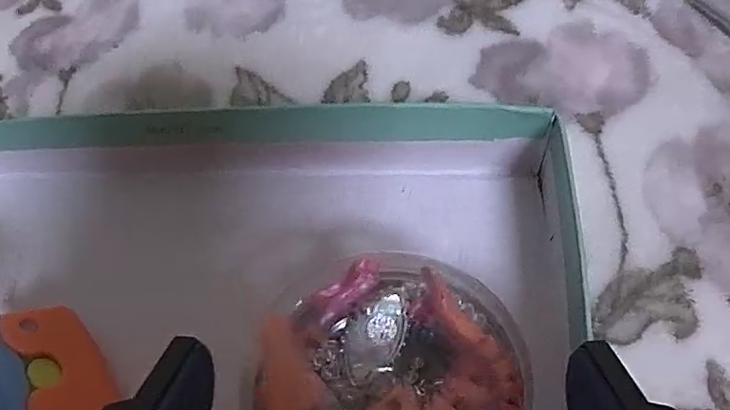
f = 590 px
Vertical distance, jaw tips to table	3.7 centimeters.
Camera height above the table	16.8 centimeters.
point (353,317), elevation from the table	3.1 centimeters.
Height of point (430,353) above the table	2.9 centimeters.
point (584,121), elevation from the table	0.0 centimeters.
